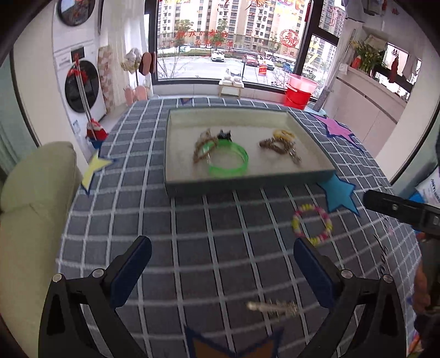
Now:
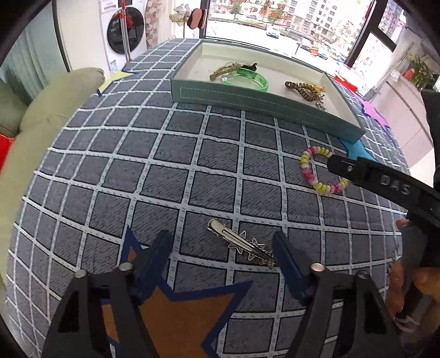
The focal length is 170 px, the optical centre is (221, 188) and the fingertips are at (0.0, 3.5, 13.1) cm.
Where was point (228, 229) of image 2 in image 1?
[259, 304]
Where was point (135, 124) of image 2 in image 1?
[144, 232]
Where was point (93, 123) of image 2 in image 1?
[98, 232]
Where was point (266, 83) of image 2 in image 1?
[245, 153]
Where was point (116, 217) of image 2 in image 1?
[171, 322]
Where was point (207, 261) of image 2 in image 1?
[251, 326]
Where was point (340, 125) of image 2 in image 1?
[316, 176]
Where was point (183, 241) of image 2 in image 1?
[230, 321]
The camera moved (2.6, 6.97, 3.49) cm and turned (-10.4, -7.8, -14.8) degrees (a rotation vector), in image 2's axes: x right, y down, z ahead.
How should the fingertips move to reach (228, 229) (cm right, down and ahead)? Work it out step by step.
Match in image 1: (259, 304)
Lens distortion: too large to triangulate
Depth ≈ 12.3 cm
Right of the camera = (x - centre x) · depth / focal length = (228 - 221) · 12.3 / 170 = 0.5 cm
Down from the camera = (y - centre y) · depth / focal length = (229 - 188) · 12.3 / 170 = 3.0 cm
From the fingertips = (right, down, depth) - fingertips = (0.5, 3.0, 12.3) - (0.0, 3.5, 13.1) = (0.5, -0.5, -0.8) cm
Between the fingers? yes
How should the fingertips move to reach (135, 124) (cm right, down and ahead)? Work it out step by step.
Match in image 1: (144, 232)
Lens distortion: too large to triangulate
Depth ≈ 16.7 cm
Right of the camera ≈ -9.9 cm
Down from the camera ≈ -7.3 cm
From the fingertips = (right, down, depth) - fingertips = (-9.9, -7.3, 16.7) - (0.0, 3.5, 13.1) = (-9.9, -10.8, 3.6) cm
Between the fingers? no
